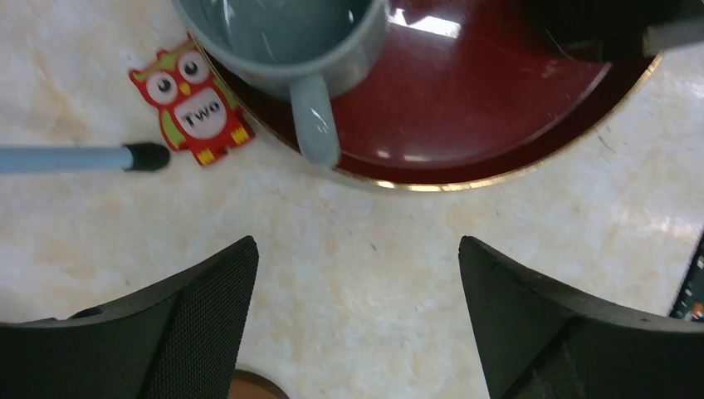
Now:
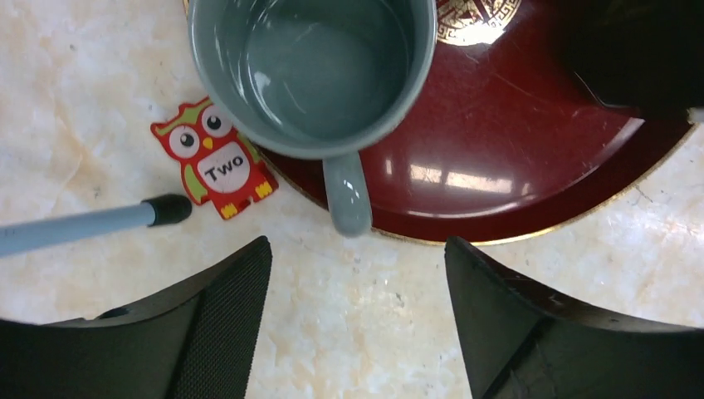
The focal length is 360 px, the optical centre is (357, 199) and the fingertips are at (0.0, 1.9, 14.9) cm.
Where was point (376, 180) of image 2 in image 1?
[350, 130]
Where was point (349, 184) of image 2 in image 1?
[316, 112]
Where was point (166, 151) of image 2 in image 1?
[144, 97]
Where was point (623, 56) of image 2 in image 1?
out of view
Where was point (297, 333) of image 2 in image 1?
[275, 286]
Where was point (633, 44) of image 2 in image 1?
out of view
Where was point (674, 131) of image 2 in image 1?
[631, 73]
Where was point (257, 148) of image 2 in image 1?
[232, 90]
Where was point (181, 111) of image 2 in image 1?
[159, 58]
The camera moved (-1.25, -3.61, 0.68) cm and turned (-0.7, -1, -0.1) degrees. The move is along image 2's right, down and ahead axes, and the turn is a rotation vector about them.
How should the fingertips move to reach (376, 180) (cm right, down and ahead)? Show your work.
In image 1: (350, 130)
Lens distortion: small
Corrected for the turn = (350, 130) rotated by (0.7, 1, 0.1) degrees = (356, 125)
Disparity in y = 125 − 180 = -55 px
Pixels from centre = 125 − 199 = -74 px
Depth = (focal length × move down − pixels from centre × move ahead) ÷ disparity = (360 × (-3.61) − (-74) × 0.68) ÷ (-55) = (-1299.6 − (-50.32)) ÷ (-55) = -1249.28 ÷ (-55) = 22.7 cm
Right of the camera = (x − centre x) × depth ÷ focal length = (376 − 357) × 22.7 ÷ 360 = 1.2 cm
Down from the camera = (y − centre y) × depth ÷ focal length = (180 − 199) × 22.7 ÷ 360 = -1.2 cm
From the fingertips = (right, down, depth) − fingertips = (1.2, -1.2, 22.7) − (0.0, 1.9, 14.9) = (1.2, -3.1, 7.8) cm
Would closing now pinch that exact spot? no
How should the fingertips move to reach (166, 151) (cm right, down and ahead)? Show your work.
In image 1: (144, 97)
Lens distortion: small
Corrected for the turn = (144, 97) rotated by (0.7, 1, 0.1) degrees = (152, 93)
Disparity in y = 93 − 151 = -58 px
Pixels from centre = 93 − 199 = -106 px
Depth = (focal length × move down − pixels from centre × move ahead) ÷ disparity = (360 × (-3.61) − (-106) × 0.68) ÷ (-58) = (-1299.6 − (-72.08)) ÷ (-58) = -1227.52 ÷ (-58) = 21.2 cm
Right of the camera ≈ -11.4 cm
Down from the camera ≈ -2.8 cm
From the fingertips = (right, down, depth) − fingertips = (-11.4, -2.8, 21.2) − (0.0, 1.9, 14.9) = (-11.4, -4.7, 6.3) cm
Would closing now pinch that exact spot? no
